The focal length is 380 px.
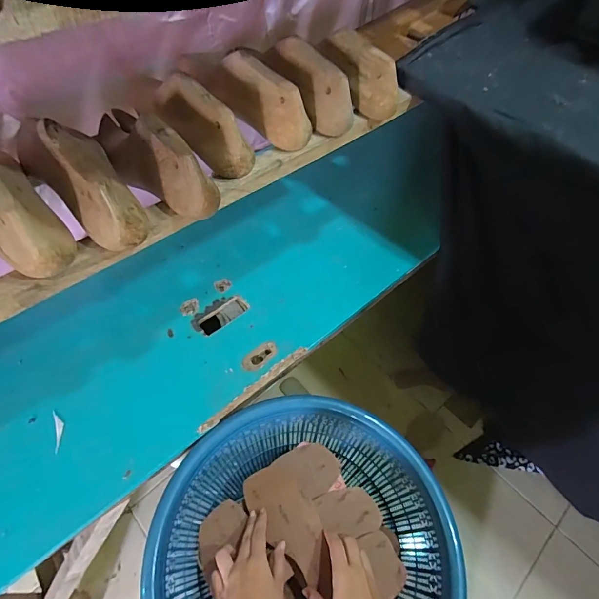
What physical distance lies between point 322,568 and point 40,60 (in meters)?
0.724

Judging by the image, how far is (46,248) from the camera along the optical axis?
1.100 feet

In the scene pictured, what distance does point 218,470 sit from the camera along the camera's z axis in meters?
0.584

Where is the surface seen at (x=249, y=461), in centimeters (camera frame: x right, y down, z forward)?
(-8.4, 27.2, 63.8)

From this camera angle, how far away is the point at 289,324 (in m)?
0.626

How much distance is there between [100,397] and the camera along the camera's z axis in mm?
551

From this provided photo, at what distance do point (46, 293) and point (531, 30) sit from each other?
2.735 feet

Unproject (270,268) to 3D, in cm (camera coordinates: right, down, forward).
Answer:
(-5.1, -5.6, 68.2)

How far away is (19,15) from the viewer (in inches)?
9.17

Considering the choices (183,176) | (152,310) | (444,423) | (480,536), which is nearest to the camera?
(183,176)

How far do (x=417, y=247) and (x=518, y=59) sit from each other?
32.3cm

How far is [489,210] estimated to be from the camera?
66.3 cm

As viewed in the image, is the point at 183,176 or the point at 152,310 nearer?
the point at 183,176

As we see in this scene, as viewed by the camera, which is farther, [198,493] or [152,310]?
[152,310]

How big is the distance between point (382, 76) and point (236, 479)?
634mm

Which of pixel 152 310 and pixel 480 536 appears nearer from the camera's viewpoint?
pixel 152 310

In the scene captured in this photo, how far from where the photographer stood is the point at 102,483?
0.488 metres

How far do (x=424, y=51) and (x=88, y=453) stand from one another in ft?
2.475

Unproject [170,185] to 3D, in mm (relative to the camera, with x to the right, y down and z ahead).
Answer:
(-132, -117, 391)

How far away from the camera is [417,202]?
0.721 m

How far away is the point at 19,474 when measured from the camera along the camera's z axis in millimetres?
488

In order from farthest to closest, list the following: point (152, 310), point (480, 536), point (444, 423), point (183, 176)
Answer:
1. point (444, 423)
2. point (480, 536)
3. point (152, 310)
4. point (183, 176)

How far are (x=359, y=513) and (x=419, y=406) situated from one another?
64.6 centimetres
